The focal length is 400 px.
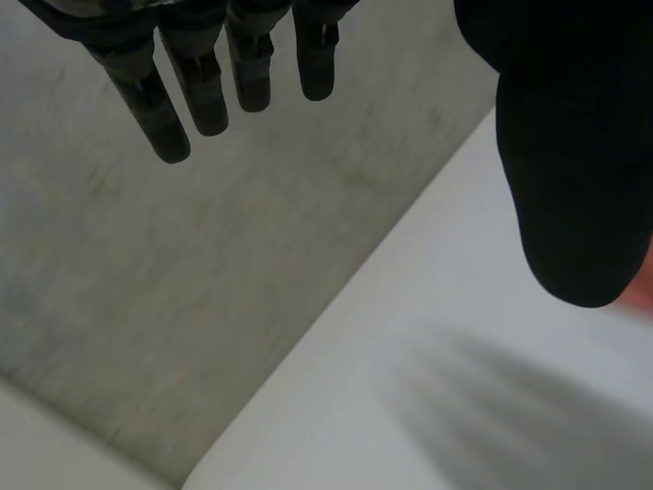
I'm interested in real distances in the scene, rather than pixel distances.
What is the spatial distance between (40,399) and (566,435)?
2.345 ft

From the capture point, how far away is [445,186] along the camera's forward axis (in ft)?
2.096

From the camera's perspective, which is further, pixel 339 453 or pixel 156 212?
pixel 156 212

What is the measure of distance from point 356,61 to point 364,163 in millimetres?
173

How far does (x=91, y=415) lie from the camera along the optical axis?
2.078 ft

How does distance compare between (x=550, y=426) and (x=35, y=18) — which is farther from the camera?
(x=35, y=18)

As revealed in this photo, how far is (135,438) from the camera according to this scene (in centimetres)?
65.0

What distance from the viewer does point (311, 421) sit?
1.463ft

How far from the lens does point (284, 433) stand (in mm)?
483

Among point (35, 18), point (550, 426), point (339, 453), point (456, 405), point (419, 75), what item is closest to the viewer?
point (550, 426)

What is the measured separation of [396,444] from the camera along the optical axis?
12.18 inches

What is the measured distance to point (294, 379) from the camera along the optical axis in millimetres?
583

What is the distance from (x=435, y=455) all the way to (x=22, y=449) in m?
0.556

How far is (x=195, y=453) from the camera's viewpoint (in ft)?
2.201

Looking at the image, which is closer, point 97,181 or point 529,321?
point 529,321

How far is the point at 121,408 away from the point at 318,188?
483mm

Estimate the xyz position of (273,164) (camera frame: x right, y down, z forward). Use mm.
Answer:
(-89, -139, 665)

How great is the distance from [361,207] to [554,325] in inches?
18.12

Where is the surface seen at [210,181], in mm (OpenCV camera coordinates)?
(-188, -108, 645)

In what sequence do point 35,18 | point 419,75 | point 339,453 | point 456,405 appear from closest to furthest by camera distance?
point 456,405 → point 339,453 → point 35,18 → point 419,75

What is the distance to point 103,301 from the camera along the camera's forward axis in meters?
0.624

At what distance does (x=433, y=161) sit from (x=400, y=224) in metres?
0.134

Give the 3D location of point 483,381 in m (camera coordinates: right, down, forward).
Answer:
(0.111, 0.095, 0.285)
